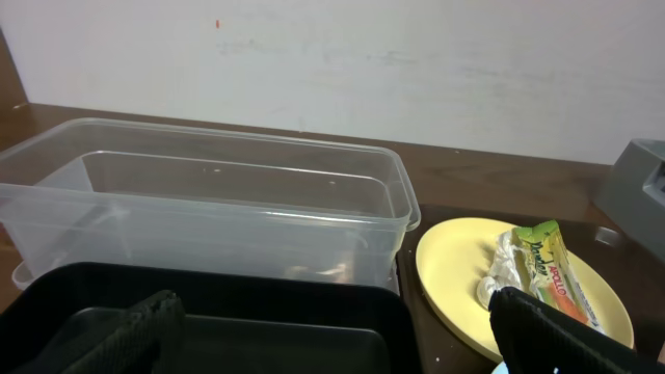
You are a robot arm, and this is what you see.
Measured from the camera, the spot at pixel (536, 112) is 0.58 m away.
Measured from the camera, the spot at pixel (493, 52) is 0.53 m away.
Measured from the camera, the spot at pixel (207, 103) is 0.58 m away.
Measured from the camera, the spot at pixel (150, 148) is 0.34 m away.
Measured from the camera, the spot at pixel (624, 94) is 0.57 m away.
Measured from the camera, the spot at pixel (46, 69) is 0.55 m away.
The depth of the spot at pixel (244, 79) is 0.55 m.
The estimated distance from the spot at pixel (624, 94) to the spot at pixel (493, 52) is 0.25 m.
